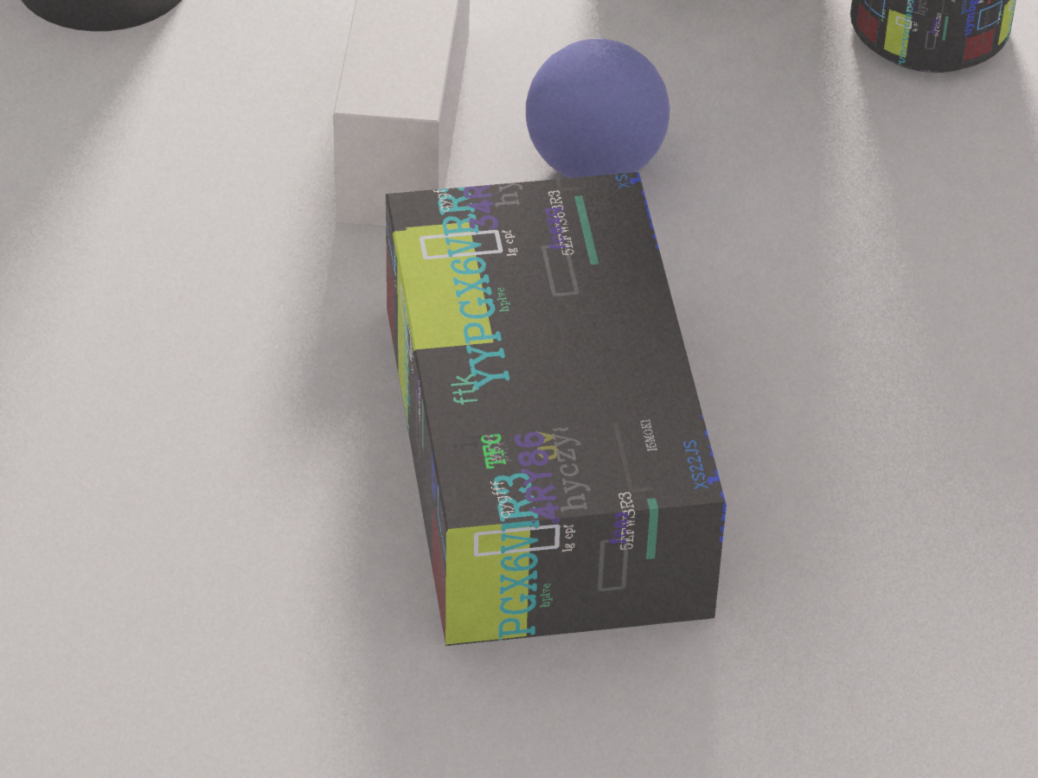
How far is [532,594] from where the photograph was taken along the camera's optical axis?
1088 millimetres

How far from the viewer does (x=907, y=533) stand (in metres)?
1.143

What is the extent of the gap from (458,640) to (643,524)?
80 millimetres

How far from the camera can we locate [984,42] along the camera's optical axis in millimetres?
1307

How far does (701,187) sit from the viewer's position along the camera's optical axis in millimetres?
1268

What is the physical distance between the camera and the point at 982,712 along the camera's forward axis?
3.566ft

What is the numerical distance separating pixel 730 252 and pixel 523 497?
0.690 ft

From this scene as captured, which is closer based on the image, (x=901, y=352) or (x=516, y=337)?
(x=516, y=337)

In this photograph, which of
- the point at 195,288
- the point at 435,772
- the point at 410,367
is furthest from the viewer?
the point at 195,288

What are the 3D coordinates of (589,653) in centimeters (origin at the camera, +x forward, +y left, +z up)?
(110.1, -2.4, -9.1)

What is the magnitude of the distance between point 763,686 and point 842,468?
0.353 feet

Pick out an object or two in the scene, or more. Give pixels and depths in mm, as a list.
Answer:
- block [396,102]: 1213 mm
- box [550,410]: 1097 mm

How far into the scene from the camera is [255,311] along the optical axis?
1214 millimetres

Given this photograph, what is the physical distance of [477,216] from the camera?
3.819 ft

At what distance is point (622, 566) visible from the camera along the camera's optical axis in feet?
3.558

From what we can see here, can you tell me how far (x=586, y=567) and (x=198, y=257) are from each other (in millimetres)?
238

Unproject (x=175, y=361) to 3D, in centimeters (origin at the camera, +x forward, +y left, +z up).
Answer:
(119.4, 12.8, 1.0)

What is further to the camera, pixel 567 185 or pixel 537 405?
pixel 567 185
